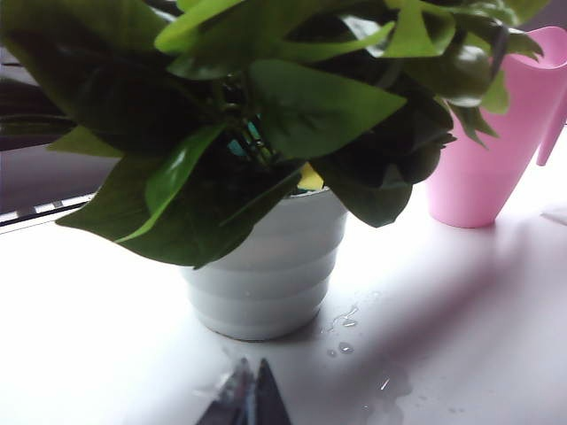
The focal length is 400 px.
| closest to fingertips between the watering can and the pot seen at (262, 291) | the pot |
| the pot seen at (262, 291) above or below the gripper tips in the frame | above |
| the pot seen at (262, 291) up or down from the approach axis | down |
